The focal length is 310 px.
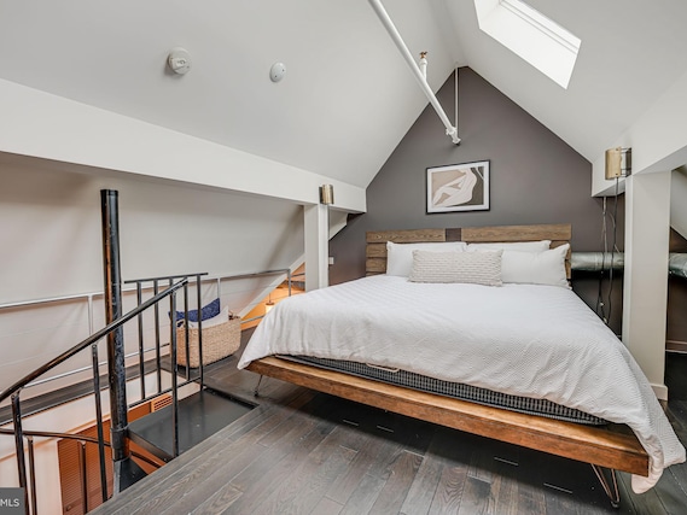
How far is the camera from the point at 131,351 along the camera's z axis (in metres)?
2.77

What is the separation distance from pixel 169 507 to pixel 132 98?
6.35 feet

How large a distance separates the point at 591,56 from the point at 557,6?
342 mm

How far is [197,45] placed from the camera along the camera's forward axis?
161 centimetres

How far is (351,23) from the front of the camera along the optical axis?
2.20 meters

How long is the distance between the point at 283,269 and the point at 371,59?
102 inches

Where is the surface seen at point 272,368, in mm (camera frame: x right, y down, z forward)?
(-486, 750, 2102)

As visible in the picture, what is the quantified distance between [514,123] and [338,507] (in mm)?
3740

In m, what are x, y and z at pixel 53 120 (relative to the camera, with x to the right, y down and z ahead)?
(-1.32, -0.63, 1.36)

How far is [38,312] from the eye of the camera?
2.04 m

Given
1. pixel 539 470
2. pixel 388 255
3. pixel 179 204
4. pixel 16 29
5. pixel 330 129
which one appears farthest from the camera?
pixel 388 255

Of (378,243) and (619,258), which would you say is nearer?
(619,258)

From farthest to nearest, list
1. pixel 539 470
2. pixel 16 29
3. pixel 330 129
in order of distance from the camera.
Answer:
pixel 330 129, pixel 539 470, pixel 16 29

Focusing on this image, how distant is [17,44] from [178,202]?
131 centimetres

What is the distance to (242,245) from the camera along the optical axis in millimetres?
3328

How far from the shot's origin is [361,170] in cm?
384

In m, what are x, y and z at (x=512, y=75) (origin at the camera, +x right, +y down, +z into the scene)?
(1.49, -1.62, 2.88)

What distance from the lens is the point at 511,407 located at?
59.9 inches

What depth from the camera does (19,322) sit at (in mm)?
1965

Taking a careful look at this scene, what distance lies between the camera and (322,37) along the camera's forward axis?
2124mm

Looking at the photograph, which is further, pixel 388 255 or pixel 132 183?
pixel 388 255

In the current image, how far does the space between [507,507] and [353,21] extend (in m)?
2.87
